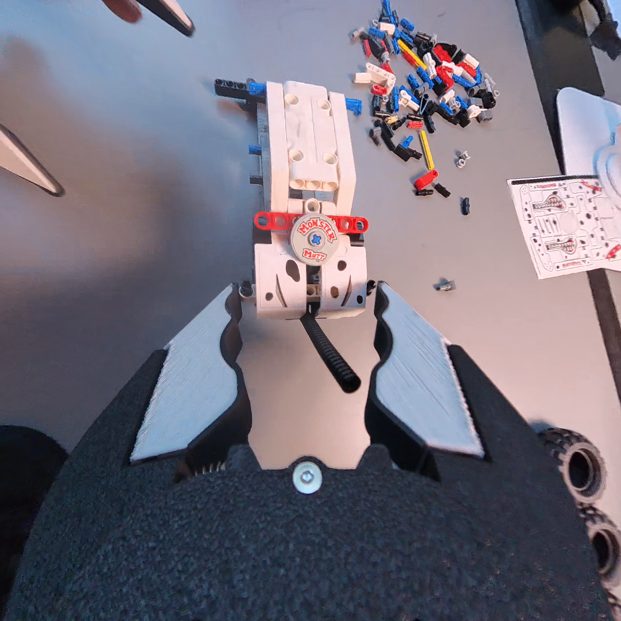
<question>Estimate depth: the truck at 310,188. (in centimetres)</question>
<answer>It's 12.3 cm away.</answer>
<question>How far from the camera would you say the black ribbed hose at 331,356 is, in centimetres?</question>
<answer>Maybe 10.9 cm.</answer>
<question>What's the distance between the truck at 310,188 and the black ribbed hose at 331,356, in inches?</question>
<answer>I'd say 3.1 in.</answer>
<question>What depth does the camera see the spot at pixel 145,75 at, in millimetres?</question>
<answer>That's 201 mm.</answer>
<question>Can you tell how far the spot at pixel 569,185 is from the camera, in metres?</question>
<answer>0.282 m from the camera.</answer>
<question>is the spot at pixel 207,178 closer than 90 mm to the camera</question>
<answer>No</answer>
